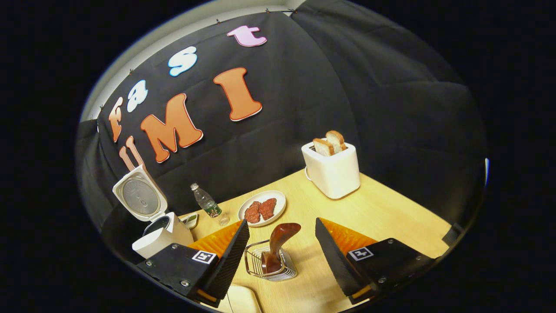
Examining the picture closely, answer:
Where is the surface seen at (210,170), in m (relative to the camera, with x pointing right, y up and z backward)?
(-0.348, -0.062, -0.641)

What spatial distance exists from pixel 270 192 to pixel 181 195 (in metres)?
0.561

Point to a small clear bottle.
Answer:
(206, 204)

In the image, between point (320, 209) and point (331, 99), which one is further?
point (331, 99)

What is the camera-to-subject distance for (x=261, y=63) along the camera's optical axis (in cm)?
52.7

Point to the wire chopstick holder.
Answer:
[269, 262]

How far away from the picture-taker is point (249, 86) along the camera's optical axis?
0.556 metres

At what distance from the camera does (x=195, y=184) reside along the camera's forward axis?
42.9cm

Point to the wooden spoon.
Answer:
[278,245]

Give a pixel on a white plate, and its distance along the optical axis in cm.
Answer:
(279, 204), 46.8 cm

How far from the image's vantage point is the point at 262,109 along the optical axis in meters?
0.602

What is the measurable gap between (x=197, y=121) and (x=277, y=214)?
0.569 metres

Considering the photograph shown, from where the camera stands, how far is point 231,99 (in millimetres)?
558

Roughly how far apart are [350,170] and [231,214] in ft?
1.611

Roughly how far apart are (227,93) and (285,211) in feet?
2.001

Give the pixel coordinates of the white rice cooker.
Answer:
(163, 237)

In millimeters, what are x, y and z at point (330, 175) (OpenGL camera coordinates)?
(137, -47, -349)

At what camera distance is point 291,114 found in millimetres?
633

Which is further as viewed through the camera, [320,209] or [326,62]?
[326,62]

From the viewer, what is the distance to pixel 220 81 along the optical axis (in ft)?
1.695

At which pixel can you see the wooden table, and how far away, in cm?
[391,213], 23.4 cm

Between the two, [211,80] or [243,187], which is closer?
[211,80]

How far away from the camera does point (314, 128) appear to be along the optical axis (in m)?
0.668
